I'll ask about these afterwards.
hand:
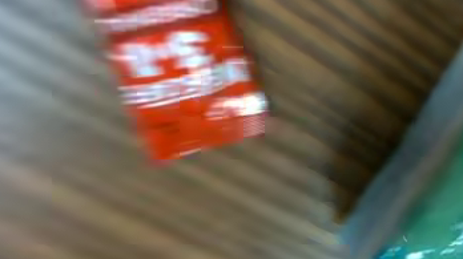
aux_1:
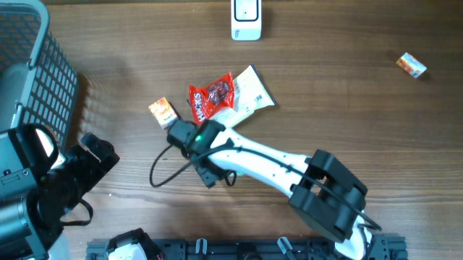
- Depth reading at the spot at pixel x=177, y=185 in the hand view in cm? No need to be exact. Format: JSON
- {"value_cm": 13}
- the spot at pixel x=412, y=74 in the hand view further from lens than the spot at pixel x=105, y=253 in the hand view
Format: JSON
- {"value": false}
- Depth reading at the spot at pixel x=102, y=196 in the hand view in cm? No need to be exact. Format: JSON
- {"value_cm": 14}
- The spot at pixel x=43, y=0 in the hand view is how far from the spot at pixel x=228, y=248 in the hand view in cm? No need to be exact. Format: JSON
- {"value_cm": 9}
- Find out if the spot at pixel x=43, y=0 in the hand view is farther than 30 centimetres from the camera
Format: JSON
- {"value": false}
